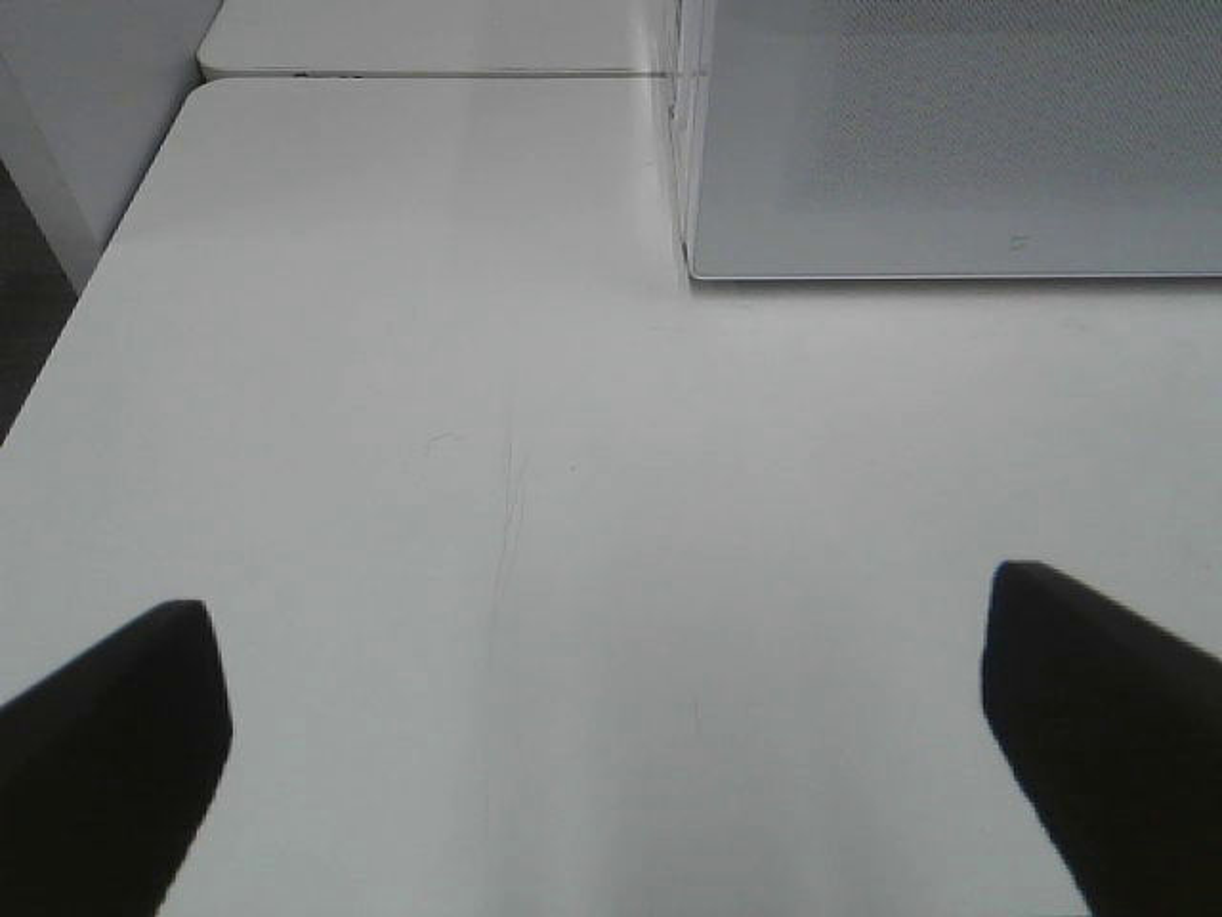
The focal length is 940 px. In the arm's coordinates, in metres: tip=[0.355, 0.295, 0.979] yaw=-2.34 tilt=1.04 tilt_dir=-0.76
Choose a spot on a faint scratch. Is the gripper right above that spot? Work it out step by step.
Faint scratch: at (506, 518)
Where the gripper would land: below the picture
Offset right in the picture ≈ -0.046 m
Offset up in the picture ≈ 0.189 m
Picture right, in the arm's axes = (cos(yaw), sin(yaw)) = (cos(-2.34), sin(-2.34)) = (-0.696, -0.718)
Picture up, in the arm's axes = (-sin(yaw), cos(yaw)) = (0.718, -0.696)
Move = offset right · picture right + offset up · picture up = -0.046 · (-0.696, -0.718) + 0.189 · (0.718, -0.696) = (0.168, -0.099) m
New position = tip + move = (0.355, 0.295) + (0.168, -0.099) = (0.523, 0.196) m
Distance to move = √(0.168² + (-0.099)²) = 0.195 m
Lined up (within 0.02 m)? 0.195 ≥ 0.02, so no
